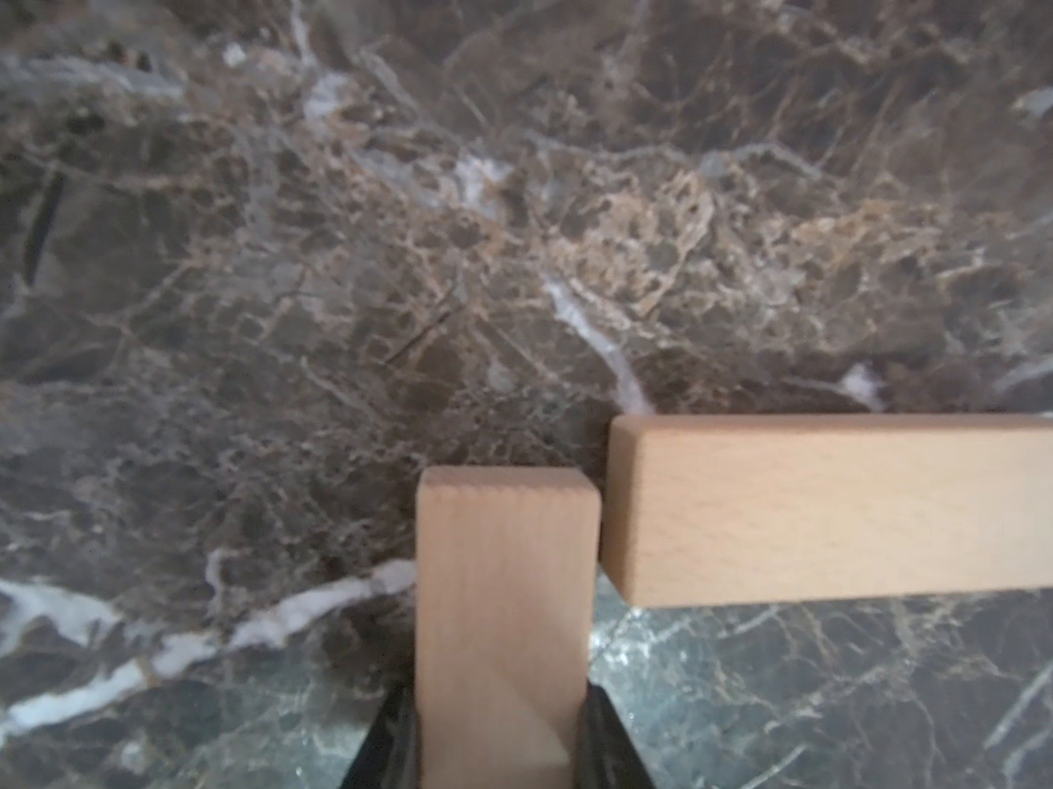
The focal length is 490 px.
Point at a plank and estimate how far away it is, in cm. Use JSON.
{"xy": [505, 523], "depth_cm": 7.6}
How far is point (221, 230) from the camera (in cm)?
7.7
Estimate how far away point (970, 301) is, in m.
0.094
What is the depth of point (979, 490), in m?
0.086
